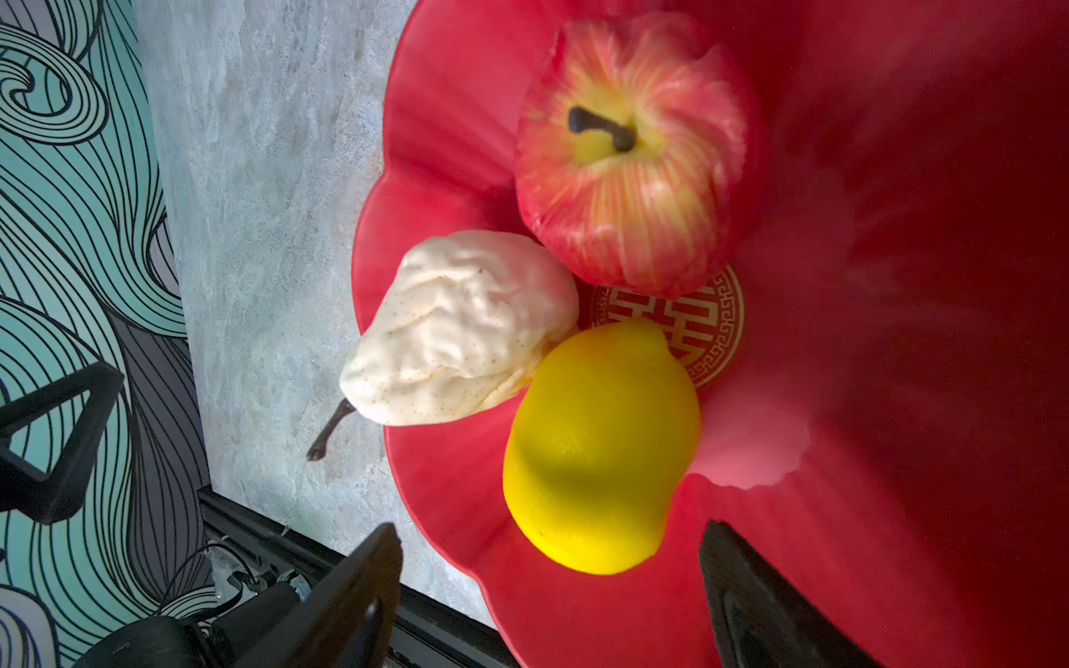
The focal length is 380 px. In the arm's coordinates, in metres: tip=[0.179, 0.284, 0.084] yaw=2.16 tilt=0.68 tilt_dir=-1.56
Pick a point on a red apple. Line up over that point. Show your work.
Red apple: at (640, 137)
Spot straight below the gripper: (574, 514)
Error right in the image ≈ 0.019 m
Error up in the image ≈ 0.090 m
Image right, in the arm's axes = (cos(yaw), sin(yaw)) = (cos(2.16), sin(2.16)) = (-0.556, 0.831)
Image up, in the arm's axes = (-sin(yaw), cos(yaw)) = (-0.831, -0.556)
Move = error right × image right + error up × image up = 0.019 × (-0.556, 0.831) + 0.090 × (-0.831, -0.556) = (-0.085, -0.034) m
Goal = tip + move = (0.179, 0.284) + (-0.085, -0.034) = (0.094, 0.250) m
Length of the move = √((-0.085)² + (-0.034)²) = 0.092 m
Lined up to begin with (within 0.02 m)? 0.092 ≥ 0.02, so no
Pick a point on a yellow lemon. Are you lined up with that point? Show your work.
Yellow lemon: at (603, 439)
Spot straight below the gripper: (574, 514)
Error right in the image ≈ 0.007 m
Error up in the image ≈ 0.022 m
Image right, in the arm's axes = (cos(yaw), sin(yaw)) = (cos(2.16), sin(2.16)) = (-0.556, 0.831)
Image up, in the arm's axes = (-sin(yaw), cos(yaw)) = (-0.831, -0.556)
Move = error right × image right + error up × image up = 0.007 × (-0.556, 0.831) + 0.022 × (-0.831, -0.556) = (-0.022, -0.006) m
Goal = tip + move = (0.179, 0.284) + (-0.022, -0.006) = (0.157, 0.278) m
Length of the move = √((-0.022)² + (-0.006)²) = 0.023 m
Lined up (within 0.02 m)? 0.023 ≥ 0.02, so no
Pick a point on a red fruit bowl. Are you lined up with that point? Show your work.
Red fruit bowl: at (881, 462)
Spot straight below the gripper: (574, 514)
Error right in the image ≈ 0.072 m
Error up in the image ≈ 0.012 m
Image right, in the arm's axes = (cos(yaw), sin(yaw)) = (cos(2.16), sin(2.16)) = (-0.556, 0.831)
Image up, in the arm's axes = (-sin(yaw), cos(yaw)) = (-0.831, -0.556)
Move = error right × image right + error up × image up = 0.072 × (-0.556, 0.831) + 0.012 × (-0.831, -0.556) = (-0.050, 0.053) m
Goal = tip + move = (0.179, 0.284) + (-0.050, 0.053) = (0.129, 0.337) m
Length of the move = √((-0.050)² + 0.053²) = 0.073 m
Lined up (within 0.02 m)? 0.073 ≥ 0.02, so no
